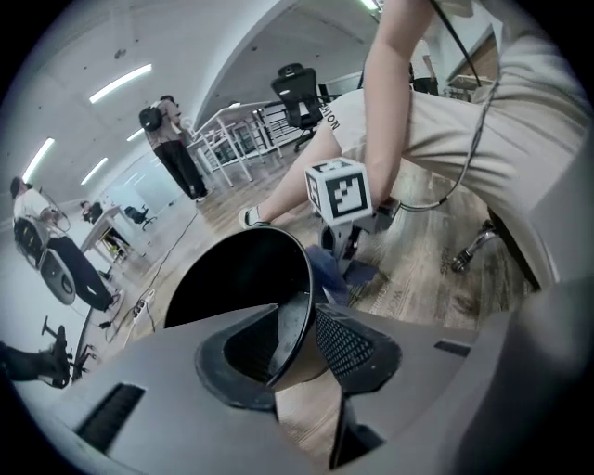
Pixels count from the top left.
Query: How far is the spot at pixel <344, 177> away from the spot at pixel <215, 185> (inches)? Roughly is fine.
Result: approx. 105 inches
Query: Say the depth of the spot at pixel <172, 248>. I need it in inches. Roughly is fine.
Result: approx. 39 inches
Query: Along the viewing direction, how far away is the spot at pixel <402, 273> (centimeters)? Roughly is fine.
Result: approx. 31 centimeters
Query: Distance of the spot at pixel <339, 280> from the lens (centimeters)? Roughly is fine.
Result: approx. 23 centimeters
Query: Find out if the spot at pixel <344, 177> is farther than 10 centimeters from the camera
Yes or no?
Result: yes
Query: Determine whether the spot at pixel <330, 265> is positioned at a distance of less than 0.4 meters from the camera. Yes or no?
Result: yes
